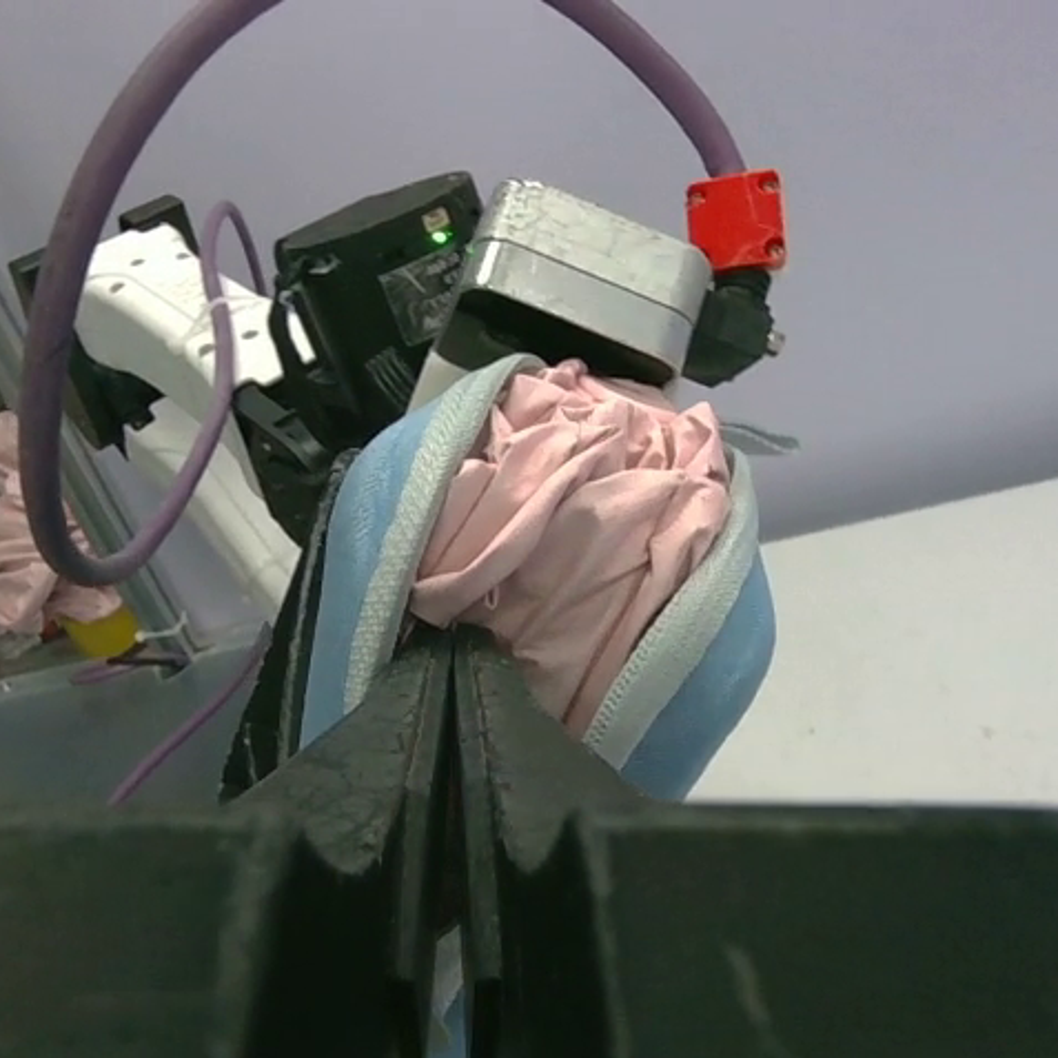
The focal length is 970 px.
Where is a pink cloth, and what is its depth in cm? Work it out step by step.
Position in the image: (582, 520)
Opposite edges: (474, 456), (673, 592)
Size in the image = √((673 - 474)² + (592 - 456)²) = 241 px
Actual size ≈ 3.2 cm
Distance = focal length × actual size / size in the image = 970 × 3.2 / 241 = 12.9 cm
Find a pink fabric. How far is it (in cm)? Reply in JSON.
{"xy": [21, 588], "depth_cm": 81.1}
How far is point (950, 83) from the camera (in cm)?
61.8
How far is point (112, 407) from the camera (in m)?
0.513
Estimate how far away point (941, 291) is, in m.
0.695
